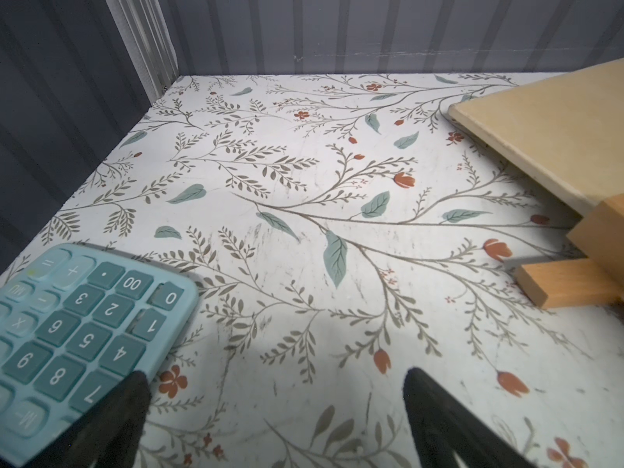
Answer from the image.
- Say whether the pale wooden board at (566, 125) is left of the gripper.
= no
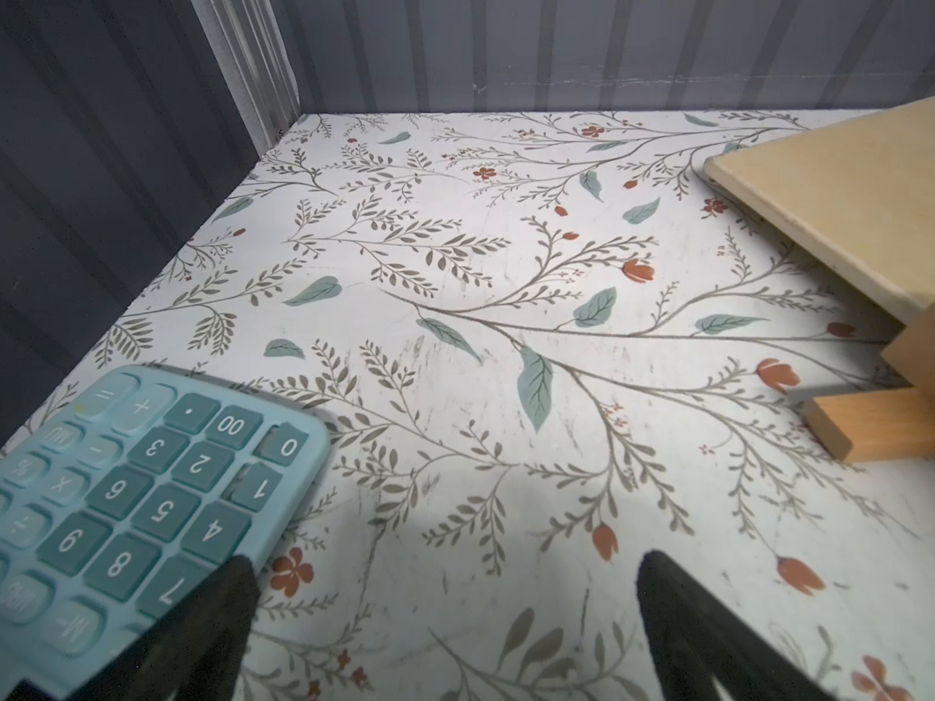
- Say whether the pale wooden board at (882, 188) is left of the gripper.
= no
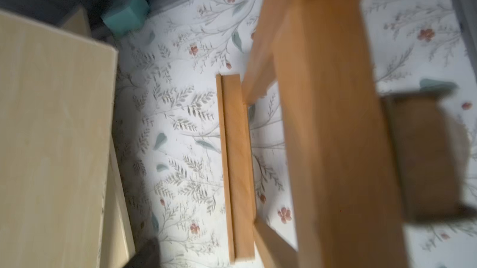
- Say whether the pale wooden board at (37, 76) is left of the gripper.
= yes
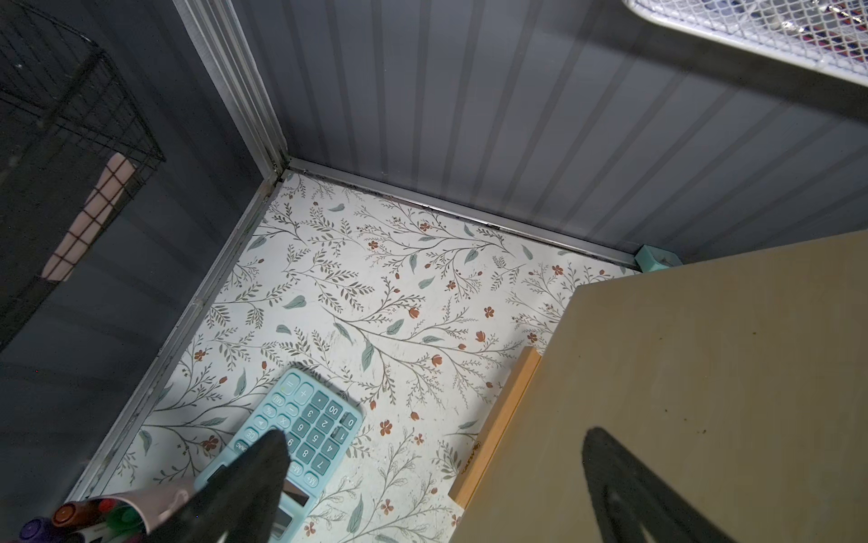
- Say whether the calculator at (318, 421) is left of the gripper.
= yes
